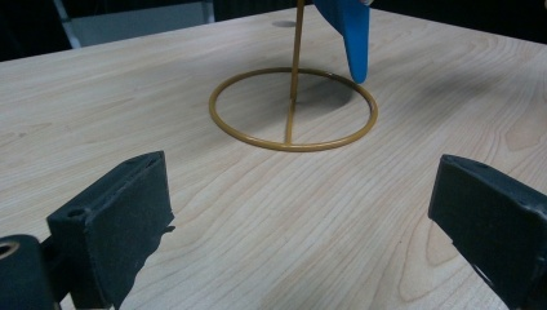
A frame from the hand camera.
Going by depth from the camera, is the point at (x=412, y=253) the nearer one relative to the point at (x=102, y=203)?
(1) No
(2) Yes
(1) No
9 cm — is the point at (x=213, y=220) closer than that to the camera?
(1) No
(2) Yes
(1) No
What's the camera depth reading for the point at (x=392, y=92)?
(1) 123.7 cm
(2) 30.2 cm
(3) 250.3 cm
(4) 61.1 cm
(2) 30.2 cm
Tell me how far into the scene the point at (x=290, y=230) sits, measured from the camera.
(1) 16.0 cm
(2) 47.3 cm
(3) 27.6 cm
(1) 16.0 cm
